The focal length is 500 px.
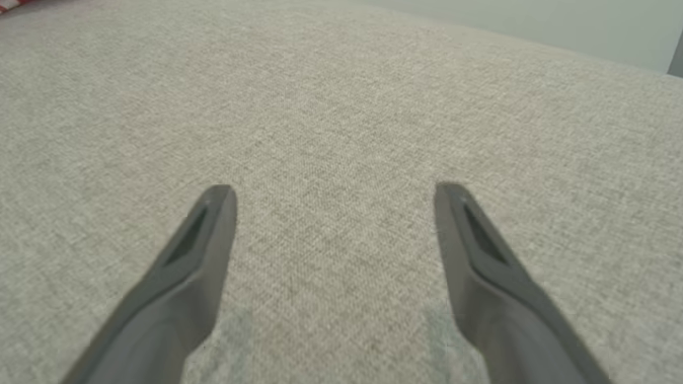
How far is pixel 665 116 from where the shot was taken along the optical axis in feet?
0.666

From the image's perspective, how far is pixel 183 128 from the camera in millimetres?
195

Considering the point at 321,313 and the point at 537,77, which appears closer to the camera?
the point at 321,313

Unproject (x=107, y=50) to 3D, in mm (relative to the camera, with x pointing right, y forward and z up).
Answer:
(-128, 265, 78)

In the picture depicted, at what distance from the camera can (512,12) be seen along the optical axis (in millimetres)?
594

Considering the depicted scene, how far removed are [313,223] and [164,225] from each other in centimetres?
4.5

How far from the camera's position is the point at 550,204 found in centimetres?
15.6

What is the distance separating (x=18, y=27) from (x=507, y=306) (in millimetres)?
350

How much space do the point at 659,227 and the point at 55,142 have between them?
0.210 meters

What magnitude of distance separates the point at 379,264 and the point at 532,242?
0.043 metres

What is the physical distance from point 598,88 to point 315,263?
0.537 ft

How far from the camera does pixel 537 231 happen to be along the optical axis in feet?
0.479

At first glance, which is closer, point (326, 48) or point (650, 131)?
point (650, 131)

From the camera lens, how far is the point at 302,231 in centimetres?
14.7

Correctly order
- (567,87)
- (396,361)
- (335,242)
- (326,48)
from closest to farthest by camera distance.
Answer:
(396,361)
(335,242)
(567,87)
(326,48)

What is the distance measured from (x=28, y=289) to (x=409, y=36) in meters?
0.228

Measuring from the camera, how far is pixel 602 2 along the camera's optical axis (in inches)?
20.82

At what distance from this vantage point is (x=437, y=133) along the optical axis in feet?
0.623

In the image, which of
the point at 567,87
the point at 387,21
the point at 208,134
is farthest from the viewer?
the point at 387,21

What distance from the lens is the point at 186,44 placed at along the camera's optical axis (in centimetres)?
27.0

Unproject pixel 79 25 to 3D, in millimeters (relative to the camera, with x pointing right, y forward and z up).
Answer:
(-166, 304, 105)

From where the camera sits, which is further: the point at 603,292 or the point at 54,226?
the point at 54,226

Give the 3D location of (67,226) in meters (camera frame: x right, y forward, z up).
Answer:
(-0.085, 0.152, -0.011)
